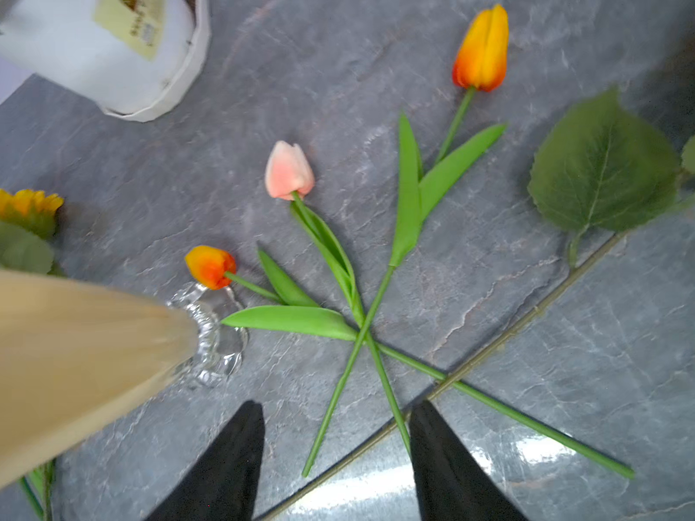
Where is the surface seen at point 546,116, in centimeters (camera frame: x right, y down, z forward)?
(13.4, -9.1, 20.2)

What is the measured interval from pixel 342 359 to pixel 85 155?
1.249ft

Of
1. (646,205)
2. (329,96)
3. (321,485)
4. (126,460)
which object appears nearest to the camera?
(646,205)

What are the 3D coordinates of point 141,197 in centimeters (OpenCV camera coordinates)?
(-22.2, -6.4, 30.2)

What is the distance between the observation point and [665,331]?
0.178 meters

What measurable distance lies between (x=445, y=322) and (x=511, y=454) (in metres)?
0.084

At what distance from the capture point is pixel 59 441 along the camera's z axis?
13.0 cm

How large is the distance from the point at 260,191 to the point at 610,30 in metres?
0.271

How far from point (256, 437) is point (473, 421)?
0.540 feet

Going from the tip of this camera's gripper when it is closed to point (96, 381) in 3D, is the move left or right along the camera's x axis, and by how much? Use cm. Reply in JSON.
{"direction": "left", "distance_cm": 12.3}

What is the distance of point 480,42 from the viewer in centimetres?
18.6

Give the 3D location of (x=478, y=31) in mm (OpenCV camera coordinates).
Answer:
(83, -135, 186)

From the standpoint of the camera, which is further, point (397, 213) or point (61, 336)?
point (397, 213)

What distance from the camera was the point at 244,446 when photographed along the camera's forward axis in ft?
0.256

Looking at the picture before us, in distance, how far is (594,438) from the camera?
183 millimetres

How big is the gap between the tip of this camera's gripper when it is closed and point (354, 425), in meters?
0.144

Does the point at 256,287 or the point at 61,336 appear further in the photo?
the point at 256,287

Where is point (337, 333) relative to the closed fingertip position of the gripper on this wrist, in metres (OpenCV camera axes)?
(-0.004, 0.003, 0.124)

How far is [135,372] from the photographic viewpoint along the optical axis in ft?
0.541

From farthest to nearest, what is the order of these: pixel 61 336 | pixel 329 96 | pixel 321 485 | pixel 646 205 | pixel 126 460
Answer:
pixel 126 460
pixel 329 96
pixel 321 485
pixel 646 205
pixel 61 336

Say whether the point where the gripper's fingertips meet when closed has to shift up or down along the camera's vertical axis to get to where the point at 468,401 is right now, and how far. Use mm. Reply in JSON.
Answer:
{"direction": "down", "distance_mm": 40}

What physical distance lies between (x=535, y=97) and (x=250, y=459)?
253 millimetres

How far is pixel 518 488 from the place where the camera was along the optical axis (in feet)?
0.631

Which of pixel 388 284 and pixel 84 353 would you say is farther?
pixel 388 284

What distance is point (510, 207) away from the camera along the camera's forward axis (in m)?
0.205

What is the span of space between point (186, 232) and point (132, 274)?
0.266 feet

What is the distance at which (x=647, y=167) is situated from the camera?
0.173 metres
